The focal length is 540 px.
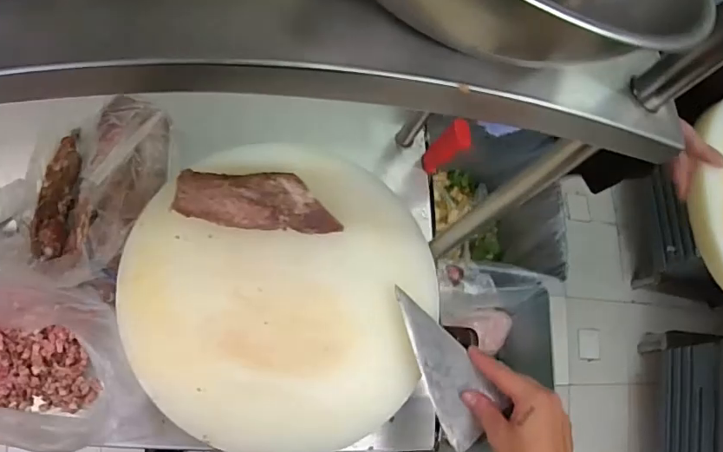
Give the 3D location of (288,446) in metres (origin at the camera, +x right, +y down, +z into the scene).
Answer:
(-0.074, 0.233, 0.532)

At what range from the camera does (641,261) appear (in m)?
1.710

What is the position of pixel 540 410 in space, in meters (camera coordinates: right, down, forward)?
(0.181, 0.168, 0.481)

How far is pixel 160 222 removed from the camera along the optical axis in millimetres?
577

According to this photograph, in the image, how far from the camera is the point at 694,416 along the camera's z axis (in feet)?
4.357

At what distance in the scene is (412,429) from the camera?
80.5cm

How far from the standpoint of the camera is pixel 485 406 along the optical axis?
535 mm

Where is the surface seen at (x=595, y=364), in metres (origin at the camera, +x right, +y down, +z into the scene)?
(0.829, 0.429, 1.694)

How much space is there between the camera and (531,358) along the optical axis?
104.8 centimetres

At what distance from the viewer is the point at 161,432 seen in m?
0.577

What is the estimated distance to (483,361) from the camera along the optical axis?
542mm

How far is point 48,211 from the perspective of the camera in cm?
60.8
